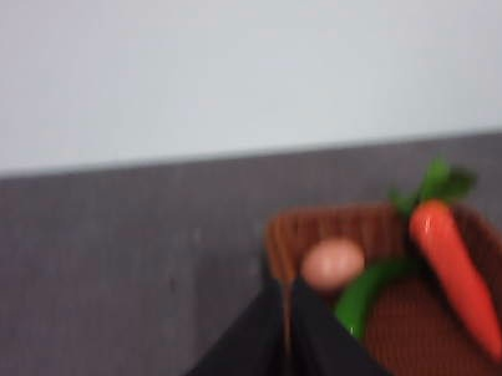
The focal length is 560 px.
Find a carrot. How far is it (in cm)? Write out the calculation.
Pixel: (431, 225)
Endpoints: (421, 203), (497, 361)
Span in the image = √((497 − 421)² + (361 − 203)²) = 175 px
Actual span ≈ 14.1 cm
Distance from the camera = focal length × actual span / span in the image = 560 × 14.1 / 175 = 45.1 cm
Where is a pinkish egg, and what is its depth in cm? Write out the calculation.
Pixel: (334, 260)
Endpoints: (315, 244), (348, 282)
Span in the image = √((348 − 315)² + (282 − 244)²) = 50 px
Actual span ≈ 4.3 cm
Distance from the camera = focal length × actual span / span in the image = 560 × 4.3 / 50 = 48.2 cm
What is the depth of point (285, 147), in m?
0.812
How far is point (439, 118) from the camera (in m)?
0.853
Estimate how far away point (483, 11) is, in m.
0.799
